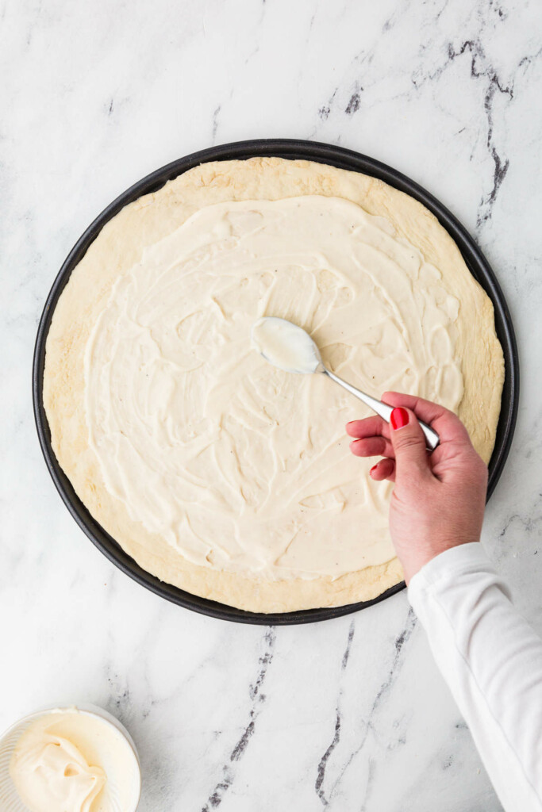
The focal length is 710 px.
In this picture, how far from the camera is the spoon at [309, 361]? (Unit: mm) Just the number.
530
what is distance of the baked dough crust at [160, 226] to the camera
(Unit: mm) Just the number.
551
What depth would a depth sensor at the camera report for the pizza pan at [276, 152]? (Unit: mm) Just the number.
564
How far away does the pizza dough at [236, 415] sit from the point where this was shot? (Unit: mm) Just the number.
548
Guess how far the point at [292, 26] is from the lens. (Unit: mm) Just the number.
569
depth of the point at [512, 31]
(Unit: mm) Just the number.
568
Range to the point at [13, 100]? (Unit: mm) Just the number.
577
